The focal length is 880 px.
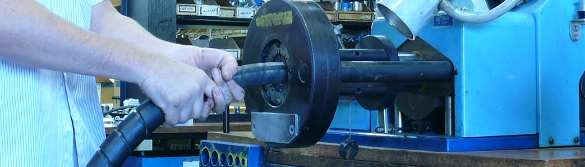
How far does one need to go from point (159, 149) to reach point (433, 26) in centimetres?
282

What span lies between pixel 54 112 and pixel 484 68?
2.56ft

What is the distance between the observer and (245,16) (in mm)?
5025

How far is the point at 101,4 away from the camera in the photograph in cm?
147

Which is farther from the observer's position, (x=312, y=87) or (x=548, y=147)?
(x=548, y=147)

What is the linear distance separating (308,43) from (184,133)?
2.59 meters

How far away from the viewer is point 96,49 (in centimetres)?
111

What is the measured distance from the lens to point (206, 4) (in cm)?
487

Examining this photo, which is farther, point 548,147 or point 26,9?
point 548,147

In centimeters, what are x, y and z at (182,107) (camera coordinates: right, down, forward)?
(-15, 3, 118)

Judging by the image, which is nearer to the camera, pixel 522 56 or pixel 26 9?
pixel 26 9

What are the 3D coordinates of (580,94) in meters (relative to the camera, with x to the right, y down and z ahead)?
(0.58, 0.02, 1.75)

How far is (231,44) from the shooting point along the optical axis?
4478 mm

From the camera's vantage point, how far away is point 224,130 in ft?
9.67

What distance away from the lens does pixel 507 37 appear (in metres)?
1.62

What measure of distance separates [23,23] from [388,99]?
75 cm

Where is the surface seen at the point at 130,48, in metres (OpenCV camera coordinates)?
(-0.21, -0.04, 1.15)

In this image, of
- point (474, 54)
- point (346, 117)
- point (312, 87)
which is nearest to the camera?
point (312, 87)

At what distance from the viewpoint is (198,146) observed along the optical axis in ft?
13.8

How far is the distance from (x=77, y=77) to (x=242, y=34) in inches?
162

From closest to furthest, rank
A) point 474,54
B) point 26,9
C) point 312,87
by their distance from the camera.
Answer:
point 26,9, point 312,87, point 474,54

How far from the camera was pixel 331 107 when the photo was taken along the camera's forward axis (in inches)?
52.5

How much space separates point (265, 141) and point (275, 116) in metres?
0.06
